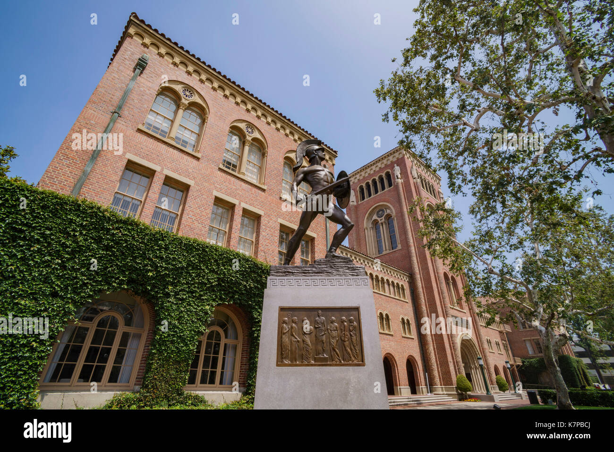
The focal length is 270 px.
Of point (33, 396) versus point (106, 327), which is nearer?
point (33, 396)

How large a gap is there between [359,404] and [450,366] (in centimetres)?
2448

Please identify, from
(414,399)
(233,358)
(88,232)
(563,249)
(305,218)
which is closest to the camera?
(305,218)

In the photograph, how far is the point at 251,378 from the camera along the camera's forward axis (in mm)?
10203

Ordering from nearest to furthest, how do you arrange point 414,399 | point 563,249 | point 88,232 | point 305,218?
point 305,218 < point 88,232 < point 563,249 < point 414,399

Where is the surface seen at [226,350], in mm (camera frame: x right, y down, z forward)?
(-3169, 4917, 10812)

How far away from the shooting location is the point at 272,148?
1571cm

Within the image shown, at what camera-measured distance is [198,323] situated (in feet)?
30.6

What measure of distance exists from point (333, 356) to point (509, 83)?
36.2 ft

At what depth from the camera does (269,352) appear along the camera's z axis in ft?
13.0

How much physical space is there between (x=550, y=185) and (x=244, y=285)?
11.1 metres

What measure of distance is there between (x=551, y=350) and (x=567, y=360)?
92.9ft

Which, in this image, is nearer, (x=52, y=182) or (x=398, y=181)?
(x=52, y=182)

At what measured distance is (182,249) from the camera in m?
9.66

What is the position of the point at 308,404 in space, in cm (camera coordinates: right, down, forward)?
(2, 236, 362)

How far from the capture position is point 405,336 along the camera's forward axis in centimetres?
2352

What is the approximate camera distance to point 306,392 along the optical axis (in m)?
3.69

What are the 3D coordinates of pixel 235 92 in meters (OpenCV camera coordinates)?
(-3.93, -7.35, 15.02)

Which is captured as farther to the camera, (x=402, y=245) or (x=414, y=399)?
(x=402, y=245)

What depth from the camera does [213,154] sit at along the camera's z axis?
12969 mm

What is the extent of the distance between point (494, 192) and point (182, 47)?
50.8 feet

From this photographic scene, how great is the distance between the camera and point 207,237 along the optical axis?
37.6 ft

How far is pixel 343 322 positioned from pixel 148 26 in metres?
15.3
